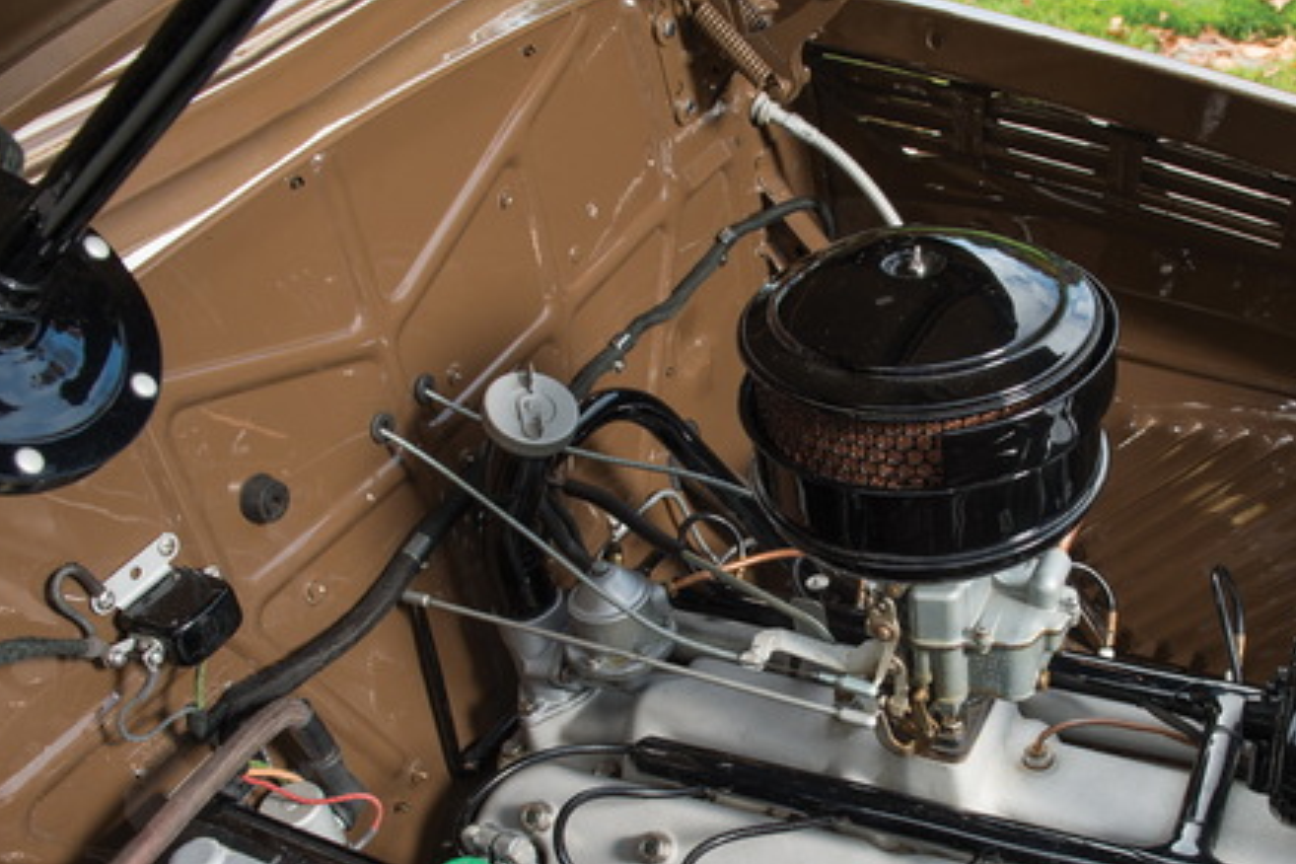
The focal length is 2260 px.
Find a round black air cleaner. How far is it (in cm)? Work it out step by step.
Position in the image: (927, 400)
Edge pixels: (750, 433), (1114, 368)
Span in pixels = √((1114 − 750)² + (433 − 368)²) = 370 px
True span ≈ 17.3 cm
Distance from the camera = focal length × true span ÷ span in pixels = 2260 × 17.3 ÷ 370 = 105.7 cm
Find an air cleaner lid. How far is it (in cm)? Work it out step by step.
Position in the image: (927, 324)
Edge pixels: (741, 335), (1108, 315)
Span in pixels = √((1108 − 741)² + (335 − 315)²) = 368 px
True span ≈ 17.2 cm
Distance from the camera = focal length × true span ÷ span in pixels = 2260 × 17.2 ÷ 368 = 105.6 cm
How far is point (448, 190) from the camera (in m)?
1.317
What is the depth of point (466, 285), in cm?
134.2
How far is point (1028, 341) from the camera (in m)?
1.043
